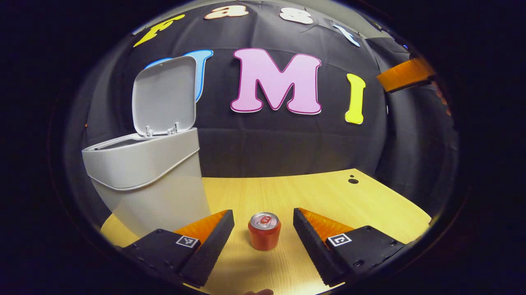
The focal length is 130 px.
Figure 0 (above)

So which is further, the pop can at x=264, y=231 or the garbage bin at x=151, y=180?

pop can

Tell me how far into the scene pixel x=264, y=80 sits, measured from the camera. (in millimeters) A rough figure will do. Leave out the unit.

414

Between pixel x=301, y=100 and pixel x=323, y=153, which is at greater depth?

pixel x=323, y=153

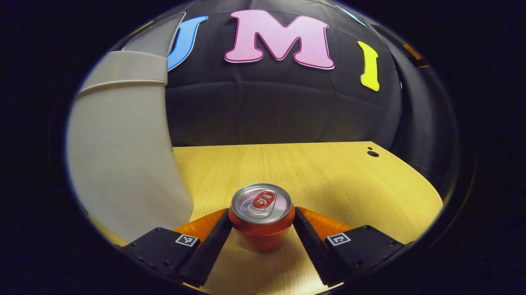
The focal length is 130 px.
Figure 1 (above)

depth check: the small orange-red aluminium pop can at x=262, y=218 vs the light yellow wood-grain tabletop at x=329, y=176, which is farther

light yellow wood-grain tabletop

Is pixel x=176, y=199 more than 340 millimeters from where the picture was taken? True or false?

False.

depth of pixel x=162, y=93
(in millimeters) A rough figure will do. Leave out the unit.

128

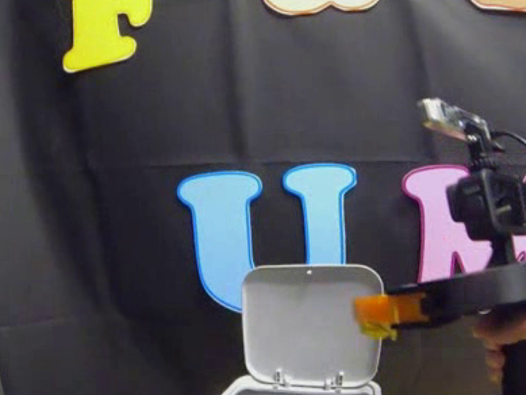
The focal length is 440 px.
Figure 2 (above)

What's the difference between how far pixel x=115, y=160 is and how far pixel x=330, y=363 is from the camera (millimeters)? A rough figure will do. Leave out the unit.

260

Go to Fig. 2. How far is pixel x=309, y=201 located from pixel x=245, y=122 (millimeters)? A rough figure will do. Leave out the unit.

201

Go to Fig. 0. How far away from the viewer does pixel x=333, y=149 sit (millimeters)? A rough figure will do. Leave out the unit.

588

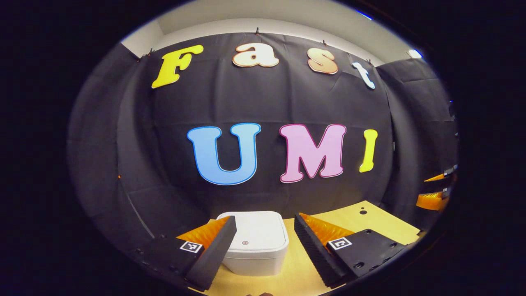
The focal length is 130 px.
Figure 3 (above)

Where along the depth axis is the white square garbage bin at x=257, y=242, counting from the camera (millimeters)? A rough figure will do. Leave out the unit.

247

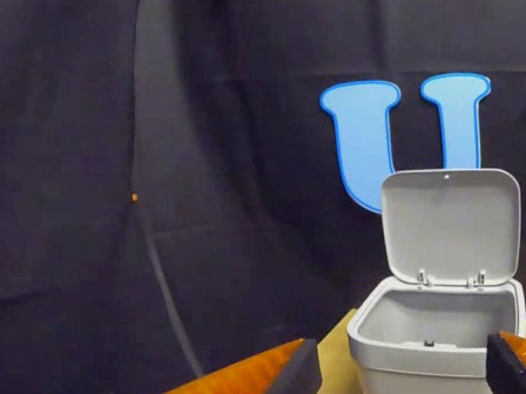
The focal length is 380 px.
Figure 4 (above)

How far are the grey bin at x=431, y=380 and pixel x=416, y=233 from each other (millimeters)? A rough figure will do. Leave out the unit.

242

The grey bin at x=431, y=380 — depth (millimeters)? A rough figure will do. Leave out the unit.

377

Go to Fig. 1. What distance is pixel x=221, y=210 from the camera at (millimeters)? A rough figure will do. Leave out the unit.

132

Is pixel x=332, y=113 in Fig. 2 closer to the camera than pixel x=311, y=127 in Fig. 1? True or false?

False.

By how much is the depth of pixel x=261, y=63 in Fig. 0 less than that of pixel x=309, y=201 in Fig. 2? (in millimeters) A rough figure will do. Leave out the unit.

401

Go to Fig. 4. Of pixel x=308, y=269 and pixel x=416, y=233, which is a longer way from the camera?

pixel x=308, y=269

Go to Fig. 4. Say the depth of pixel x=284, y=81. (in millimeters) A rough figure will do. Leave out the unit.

756

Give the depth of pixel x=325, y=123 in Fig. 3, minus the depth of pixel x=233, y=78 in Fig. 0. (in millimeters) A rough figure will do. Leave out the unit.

197

